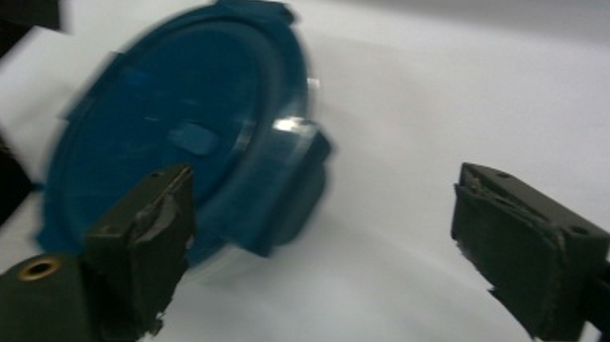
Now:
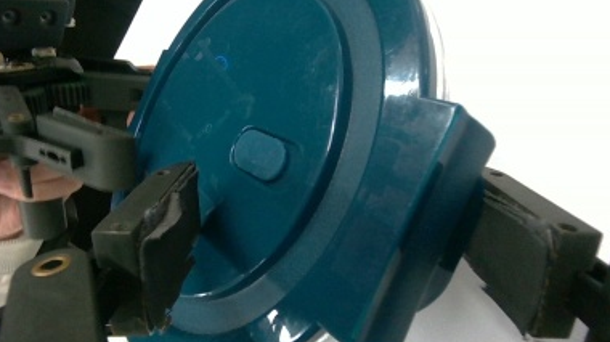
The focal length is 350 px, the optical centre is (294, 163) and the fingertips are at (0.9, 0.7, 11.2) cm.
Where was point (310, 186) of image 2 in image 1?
[227, 163]
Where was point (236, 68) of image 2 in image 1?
[179, 82]
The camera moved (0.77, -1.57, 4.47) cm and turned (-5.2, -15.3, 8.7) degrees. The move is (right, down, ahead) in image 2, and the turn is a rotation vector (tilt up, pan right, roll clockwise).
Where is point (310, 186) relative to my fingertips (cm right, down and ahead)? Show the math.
Same point in image 1: (227, 163)
Lens distortion: small
Corrected for the turn = (227, 163) rotated by (5.2, 15.3, -8.7) degrees = (319, 134)
Disparity in y = 134 - 186 = -52 px
Pixels from centre = 134 - 163 = -29 px
Depth = (focal length · move down - pixels from centre · move ahead) / disparity = (350 · (-1.57) - (-29) · 4.47) / (-52) = (-549.5 - (-129.63)) / (-52) = -419.87 / (-52) = 8.1 cm
Right of the camera = (x - centre x) · depth / focal length = (310 - 294) · 8.1 / 350 = 0.4 cm
Down from the camera = (y - centre y) · depth / focal length = (186 - 163) · 8.1 / 350 = 0.5 cm
From the fingertips = (right, down, depth) - fingertips = (0.4, 0.5, 8.1) - (0.9, 0.7, 11.2) = (-0.5, -0.2, -3.1) cm
Between the fingers? maybe
